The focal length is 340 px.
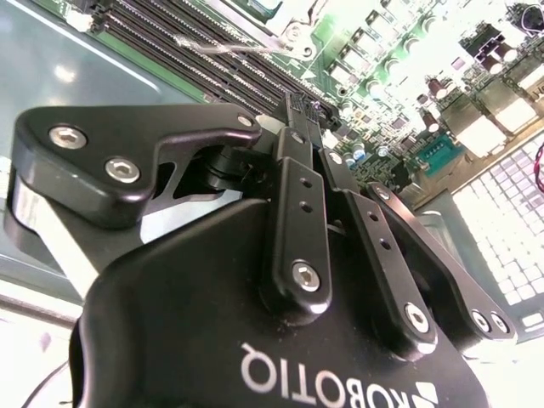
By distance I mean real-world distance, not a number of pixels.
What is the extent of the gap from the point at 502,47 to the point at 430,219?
0.316 ft

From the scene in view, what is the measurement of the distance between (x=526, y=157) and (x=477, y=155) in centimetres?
2.3

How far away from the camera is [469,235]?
178 millimetres

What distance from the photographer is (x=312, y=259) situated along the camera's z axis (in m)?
0.08

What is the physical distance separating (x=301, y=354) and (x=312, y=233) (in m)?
0.03

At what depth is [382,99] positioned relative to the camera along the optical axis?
0.20 metres

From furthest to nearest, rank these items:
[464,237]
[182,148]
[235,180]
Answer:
1. [464,237]
2. [235,180]
3. [182,148]

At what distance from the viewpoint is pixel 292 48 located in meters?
0.18

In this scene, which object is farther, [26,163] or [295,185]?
[295,185]

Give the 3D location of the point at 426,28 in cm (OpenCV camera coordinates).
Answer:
(8.0, -8.9, 17.0)

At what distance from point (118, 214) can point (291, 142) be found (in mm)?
73

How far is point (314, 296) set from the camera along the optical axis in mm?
69

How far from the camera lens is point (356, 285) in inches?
3.51

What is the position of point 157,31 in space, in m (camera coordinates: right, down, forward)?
(-0.060, -0.092, 0.178)

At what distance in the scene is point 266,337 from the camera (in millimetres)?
64

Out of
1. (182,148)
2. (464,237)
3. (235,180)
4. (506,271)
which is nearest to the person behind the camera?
(182,148)

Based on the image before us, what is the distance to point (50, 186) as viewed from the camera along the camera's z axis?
0.239ft

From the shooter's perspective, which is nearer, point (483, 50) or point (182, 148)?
point (182, 148)

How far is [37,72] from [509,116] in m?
0.26

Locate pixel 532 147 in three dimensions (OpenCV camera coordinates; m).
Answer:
(0.134, -0.028, 0.170)

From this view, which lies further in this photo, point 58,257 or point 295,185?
point 295,185

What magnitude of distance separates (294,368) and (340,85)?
0.556 ft

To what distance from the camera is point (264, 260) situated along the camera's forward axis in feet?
0.25
